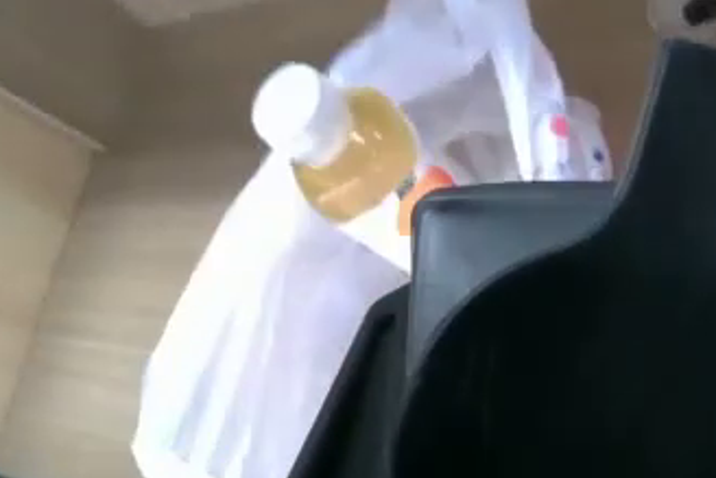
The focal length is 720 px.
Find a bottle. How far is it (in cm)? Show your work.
Pixel: (335, 129)
Endpoints: (310, 201), (353, 87)
Size in pixels = √((353 − 310)² + (201 − 87)²) = 122 px
Physical size ≈ 5.6 cm
Depth = focal length × physical size ÷ size in pixels = 720 × 5.6 ÷ 122 = 33.0 cm
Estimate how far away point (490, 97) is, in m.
0.423
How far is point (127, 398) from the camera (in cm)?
59.6
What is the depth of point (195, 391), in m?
0.430
